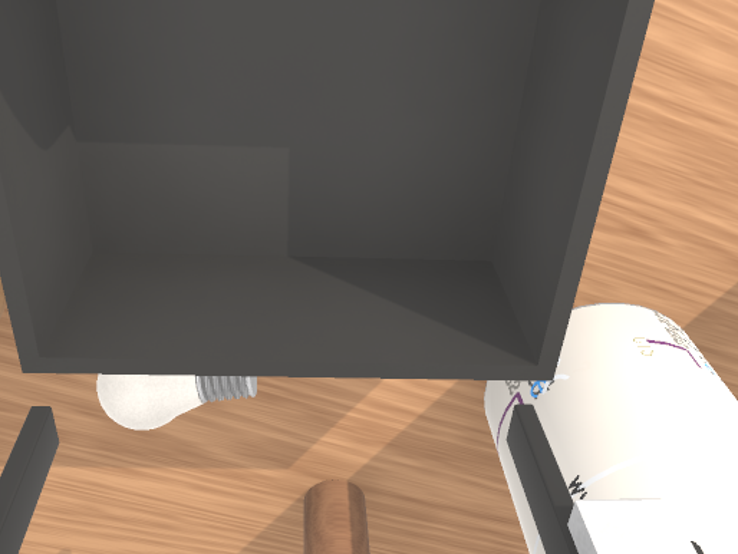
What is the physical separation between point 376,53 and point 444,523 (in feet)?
0.641

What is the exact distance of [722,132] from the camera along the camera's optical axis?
213mm

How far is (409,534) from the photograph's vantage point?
299mm

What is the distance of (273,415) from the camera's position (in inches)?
10.19

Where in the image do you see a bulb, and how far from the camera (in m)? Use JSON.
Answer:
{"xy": [164, 395], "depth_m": 0.217}

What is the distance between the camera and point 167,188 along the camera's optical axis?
0.672 ft

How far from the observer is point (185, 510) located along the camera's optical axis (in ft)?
0.926

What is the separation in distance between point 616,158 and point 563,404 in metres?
0.074

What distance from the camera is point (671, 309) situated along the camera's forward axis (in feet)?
0.809

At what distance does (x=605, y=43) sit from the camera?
0.147 meters

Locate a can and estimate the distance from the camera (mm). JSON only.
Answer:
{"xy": [685, 452], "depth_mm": 182}

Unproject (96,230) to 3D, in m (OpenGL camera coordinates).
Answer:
(-0.082, 0.014, -0.210)

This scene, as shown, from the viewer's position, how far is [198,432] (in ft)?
0.855

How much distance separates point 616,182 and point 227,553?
212 mm

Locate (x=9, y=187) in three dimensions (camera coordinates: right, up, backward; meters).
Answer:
(-0.078, 0.019, -0.149)

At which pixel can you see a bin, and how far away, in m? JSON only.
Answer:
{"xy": [295, 111], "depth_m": 0.196}

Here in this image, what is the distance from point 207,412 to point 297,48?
136mm
